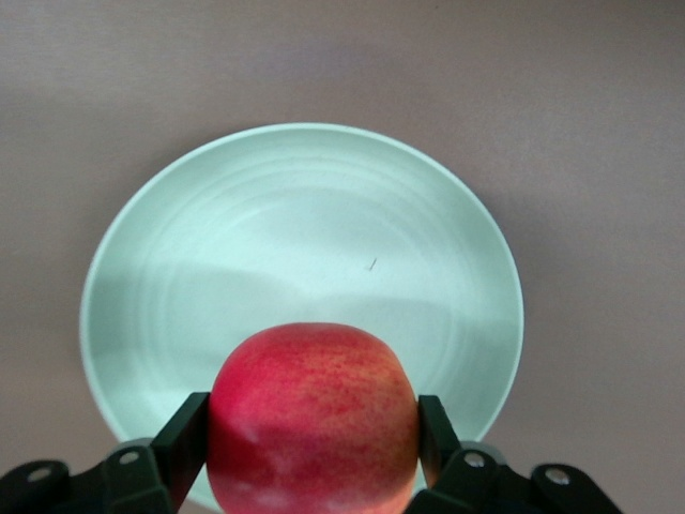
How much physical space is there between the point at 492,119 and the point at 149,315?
209 mm

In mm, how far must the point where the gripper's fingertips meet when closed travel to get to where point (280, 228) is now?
96

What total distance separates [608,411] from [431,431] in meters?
0.212

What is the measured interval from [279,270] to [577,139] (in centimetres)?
17.6

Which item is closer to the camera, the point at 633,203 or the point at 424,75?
the point at 424,75

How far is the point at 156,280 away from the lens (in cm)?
21.5

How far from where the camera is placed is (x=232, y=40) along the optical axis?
0.196 m

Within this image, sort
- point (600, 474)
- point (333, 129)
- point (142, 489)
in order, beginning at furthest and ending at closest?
1. point (600, 474)
2. point (333, 129)
3. point (142, 489)

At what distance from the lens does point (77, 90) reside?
19.7 centimetres

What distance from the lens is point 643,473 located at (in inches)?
11.31

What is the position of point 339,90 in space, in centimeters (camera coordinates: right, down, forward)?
(-0.3, -8.4, 20.6)

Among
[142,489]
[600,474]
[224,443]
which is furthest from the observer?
[600,474]

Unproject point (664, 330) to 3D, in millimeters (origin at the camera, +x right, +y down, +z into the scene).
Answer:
(201, 45, 258)

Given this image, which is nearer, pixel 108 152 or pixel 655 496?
pixel 108 152

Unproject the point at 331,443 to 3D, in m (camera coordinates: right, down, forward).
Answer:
(-0.004, 0.052, 0.115)

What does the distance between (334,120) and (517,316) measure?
0.140 meters

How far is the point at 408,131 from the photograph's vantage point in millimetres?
214

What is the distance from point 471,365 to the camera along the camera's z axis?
9.41 inches

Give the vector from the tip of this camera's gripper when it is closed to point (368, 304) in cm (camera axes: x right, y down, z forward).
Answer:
(2.4, -3.4, 6.9)

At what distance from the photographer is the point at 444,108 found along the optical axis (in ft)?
0.696

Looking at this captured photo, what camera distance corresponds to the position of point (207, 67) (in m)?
0.198

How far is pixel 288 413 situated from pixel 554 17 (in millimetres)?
222

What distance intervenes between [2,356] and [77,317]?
0.049 m

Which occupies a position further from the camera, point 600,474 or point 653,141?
point 600,474

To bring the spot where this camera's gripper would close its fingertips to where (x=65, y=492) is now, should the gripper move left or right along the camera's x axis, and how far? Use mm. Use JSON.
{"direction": "left", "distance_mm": 59}

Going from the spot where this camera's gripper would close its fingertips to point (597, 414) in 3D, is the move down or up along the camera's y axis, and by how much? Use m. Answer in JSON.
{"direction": "down", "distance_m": 0.043}

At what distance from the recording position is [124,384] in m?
0.221
